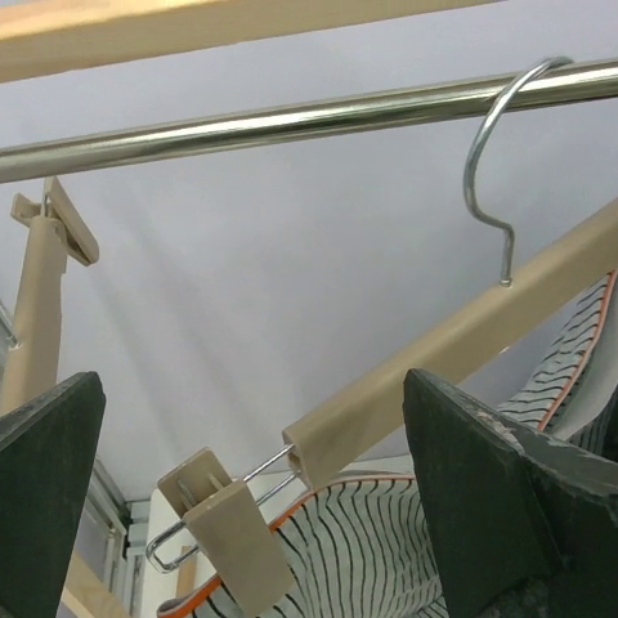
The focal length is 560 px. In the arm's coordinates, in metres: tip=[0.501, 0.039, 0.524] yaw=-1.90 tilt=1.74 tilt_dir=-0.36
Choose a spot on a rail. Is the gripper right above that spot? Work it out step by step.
Rail: pixel (245, 122)
Spot straight below the gripper: (285, 498)
Error right in the picture ≈ 0.008 m (measured in the arm's xy plane; from this camera angle, the point appears left of the landing spot)
Error up in the picture ≈ 0.046 m
Picture right, in the arm's axes = (cos(yaw), sin(yaw)) = (cos(-1.90), sin(-1.90)) = (-0.323, -0.946)
Picture up, in the arm's axes = (-sin(yaw), cos(yaw)) = (0.946, -0.323)
Move = error right × picture right + error up × picture up = 0.008 × (-0.323, -0.946) + 0.046 × (0.946, -0.323) = (0.041, -0.022) m
New position = tip + move = (0.501, 0.039) + (0.041, -0.022) = (0.542, 0.017) m
Distance to move = √(0.041² + (-0.022)²) = 0.047 m
Lined up (within 0.02 m)? 0.047 ≥ 0.02, so no
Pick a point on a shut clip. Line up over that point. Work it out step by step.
Shut clip: pixel (219, 522)
Spot straight below the gripper: (285, 498)
Error right in the picture ≈ -0.017 m
Error up in the picture ≈ -0.019 m
Picture right, in the arm's axes = (cos(yaw), sin(yaw)) = (cos(-1.90), sin(-1.90)) = (-0.323, -0.946)
Picture up, in the arm's axes = (-sin(yaw), cos(yaw)) = (0.946, -0.323)
Move = error right × picture right + error up × picture up = -0.017 × (-0.323, -0.946) + (-0.019) × (0.946, -0.323) = (-0.012, 0.022) m
New position = tip + move = (0.501, 0.039) + (-0.012, 0.022) = (0.489, 0.061) m
Distance to move = √((-0.012)² + 0.022²) = 0.025 m
Already lined up (within 0.02 m)? 0.025 ≥ 0.02, so no
